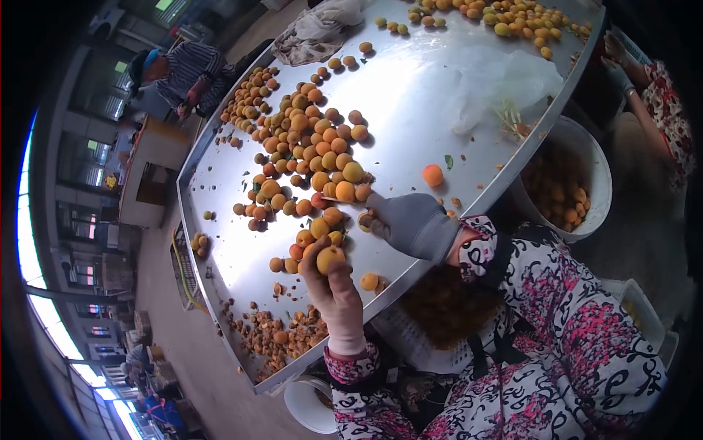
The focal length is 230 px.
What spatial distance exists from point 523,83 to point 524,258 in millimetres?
395

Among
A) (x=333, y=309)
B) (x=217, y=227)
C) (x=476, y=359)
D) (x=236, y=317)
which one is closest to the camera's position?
(x=333, y=309)

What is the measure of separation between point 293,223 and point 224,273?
13.71 inches

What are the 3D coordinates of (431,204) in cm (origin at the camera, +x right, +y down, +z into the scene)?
(9.0, -2.7, 27.7)

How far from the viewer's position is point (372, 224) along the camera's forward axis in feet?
0.954

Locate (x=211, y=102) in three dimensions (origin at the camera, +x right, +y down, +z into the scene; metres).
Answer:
(-0.839, -0.686, 0.907)

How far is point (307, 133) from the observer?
1.740 ft

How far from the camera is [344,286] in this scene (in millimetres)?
251

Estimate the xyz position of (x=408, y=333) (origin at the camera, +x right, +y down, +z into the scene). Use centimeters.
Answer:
(14.0, 32.1, 60.1)

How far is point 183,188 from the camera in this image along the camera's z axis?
2.844 ft

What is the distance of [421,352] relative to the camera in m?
0.564

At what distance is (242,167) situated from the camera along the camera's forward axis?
2.231 ft

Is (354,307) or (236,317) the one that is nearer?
(354,307)

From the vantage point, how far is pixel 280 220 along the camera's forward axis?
56.5 cm

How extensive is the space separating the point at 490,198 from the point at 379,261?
0.243 meters

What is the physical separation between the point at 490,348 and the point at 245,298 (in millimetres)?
689

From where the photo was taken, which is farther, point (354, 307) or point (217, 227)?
point (217, 227)

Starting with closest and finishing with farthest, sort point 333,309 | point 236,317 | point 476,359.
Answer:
point 333,309, point 476,359, point 236,317

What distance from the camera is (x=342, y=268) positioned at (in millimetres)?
250

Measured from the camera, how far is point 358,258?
1.537 feet

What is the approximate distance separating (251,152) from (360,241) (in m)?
0.521

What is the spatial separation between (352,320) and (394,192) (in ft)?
0.878

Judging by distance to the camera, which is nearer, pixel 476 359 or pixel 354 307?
pixel 354 307
